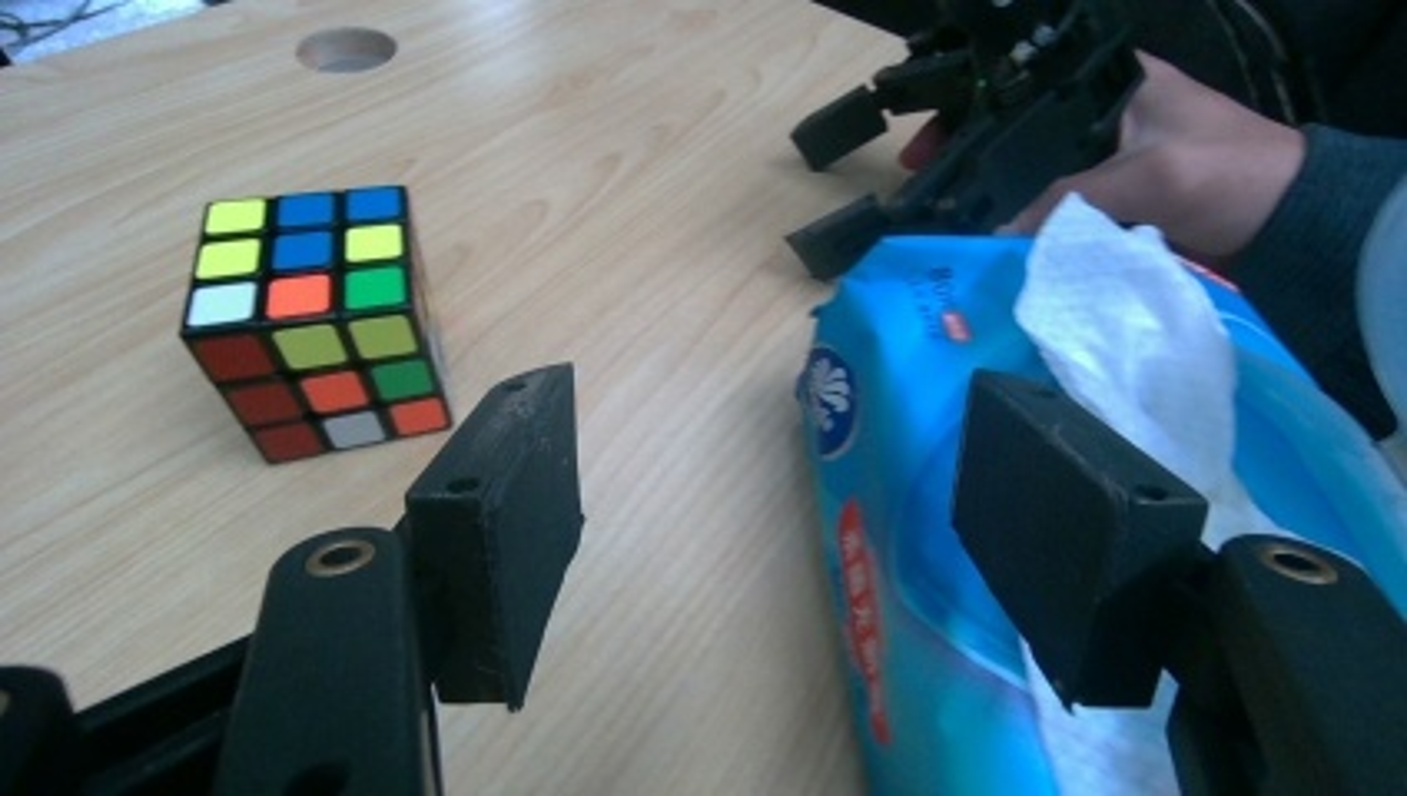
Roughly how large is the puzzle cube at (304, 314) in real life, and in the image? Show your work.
Actual span ≈ 7.6 cm
Opposite edges: (281, 196), (331, 449)
Span in the image = √((331 - 281)² + (449 - 196)²) = 258 px
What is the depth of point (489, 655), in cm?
7.4
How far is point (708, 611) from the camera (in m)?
0.20
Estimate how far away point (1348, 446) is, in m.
0.16
